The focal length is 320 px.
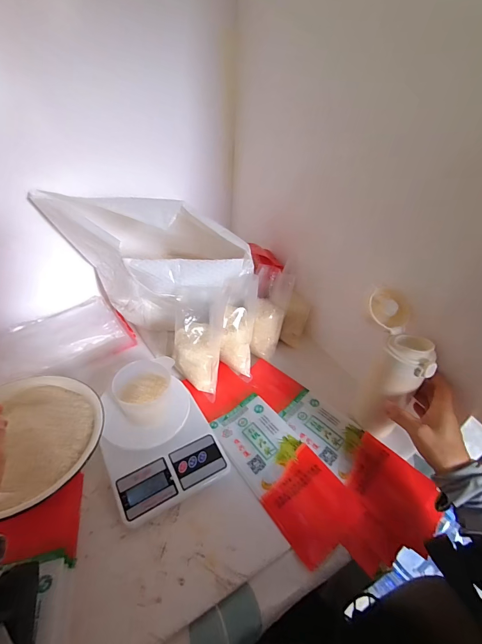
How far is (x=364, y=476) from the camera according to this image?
46.5cm

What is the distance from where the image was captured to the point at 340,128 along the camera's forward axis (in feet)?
1.932

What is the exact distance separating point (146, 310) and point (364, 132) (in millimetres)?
508

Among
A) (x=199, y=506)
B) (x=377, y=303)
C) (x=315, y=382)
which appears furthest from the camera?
(x=315, y=382)

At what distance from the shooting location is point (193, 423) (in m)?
0.499

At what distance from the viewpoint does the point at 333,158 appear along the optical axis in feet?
1.979

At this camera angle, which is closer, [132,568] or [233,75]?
[132,568]

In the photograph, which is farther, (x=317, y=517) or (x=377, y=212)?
(x=377, y=212)

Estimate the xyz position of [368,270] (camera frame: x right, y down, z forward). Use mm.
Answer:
(224, -90, 569)

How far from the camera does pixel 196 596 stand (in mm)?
362

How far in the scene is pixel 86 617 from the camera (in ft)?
1.109

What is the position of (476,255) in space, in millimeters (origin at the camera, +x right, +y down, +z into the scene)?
(302, -84, 416)

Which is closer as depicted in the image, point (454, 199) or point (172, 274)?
point (454, 199)

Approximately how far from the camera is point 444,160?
44.7cm

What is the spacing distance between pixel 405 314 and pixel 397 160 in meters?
0.247

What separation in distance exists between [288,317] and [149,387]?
1.074 ft

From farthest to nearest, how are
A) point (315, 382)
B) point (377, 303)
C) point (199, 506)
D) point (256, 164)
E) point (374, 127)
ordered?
point (256, 164)
point (315, 382)
point (374, 127)
point (377, 303)
point (199, 506)

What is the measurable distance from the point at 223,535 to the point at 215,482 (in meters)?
0.063

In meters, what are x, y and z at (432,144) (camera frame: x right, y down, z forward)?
(0.272, -0.251, 0.462)

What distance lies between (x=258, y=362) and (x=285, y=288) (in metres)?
0.151

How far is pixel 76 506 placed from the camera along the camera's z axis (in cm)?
42.5

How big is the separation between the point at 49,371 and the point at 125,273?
0.704 feet

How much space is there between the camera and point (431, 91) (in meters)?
0.464
